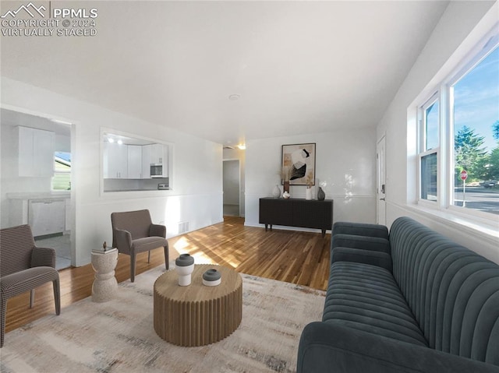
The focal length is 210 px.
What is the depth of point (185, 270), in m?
1.73
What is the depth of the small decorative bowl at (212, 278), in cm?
174.5
